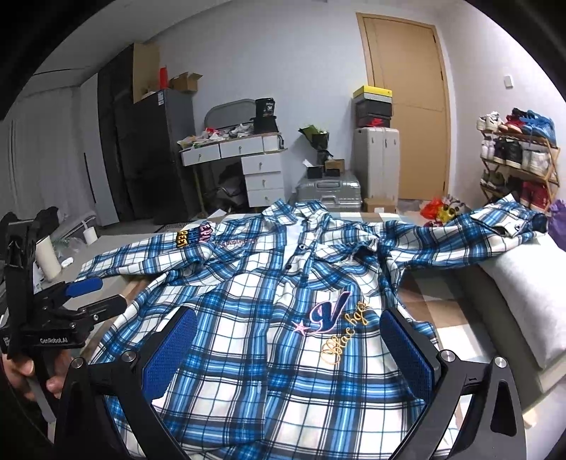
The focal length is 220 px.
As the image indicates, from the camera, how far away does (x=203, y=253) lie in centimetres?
41.5

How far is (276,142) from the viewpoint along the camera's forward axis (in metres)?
1.63

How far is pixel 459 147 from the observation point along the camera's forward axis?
1.58m

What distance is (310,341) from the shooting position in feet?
0.83

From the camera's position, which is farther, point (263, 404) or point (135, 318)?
point (135, 318)

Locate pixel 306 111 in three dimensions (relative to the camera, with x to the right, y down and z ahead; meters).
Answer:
(0.165, -1.245, 1.788)

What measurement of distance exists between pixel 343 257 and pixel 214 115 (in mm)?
2071

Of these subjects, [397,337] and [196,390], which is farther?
[196,390]

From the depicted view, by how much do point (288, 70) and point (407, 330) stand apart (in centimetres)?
226.8

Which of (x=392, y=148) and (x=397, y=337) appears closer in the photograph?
(x=397, y=337)

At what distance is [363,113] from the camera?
1.52 metres

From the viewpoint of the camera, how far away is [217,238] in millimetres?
537

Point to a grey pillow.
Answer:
(524,293)

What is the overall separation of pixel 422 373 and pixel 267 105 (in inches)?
71.74

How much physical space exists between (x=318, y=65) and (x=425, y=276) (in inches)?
82.91

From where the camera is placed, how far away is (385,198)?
63.73 inches

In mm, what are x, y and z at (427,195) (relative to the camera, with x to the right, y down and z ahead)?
(1475, -520, 1954)

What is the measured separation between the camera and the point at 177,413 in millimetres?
156
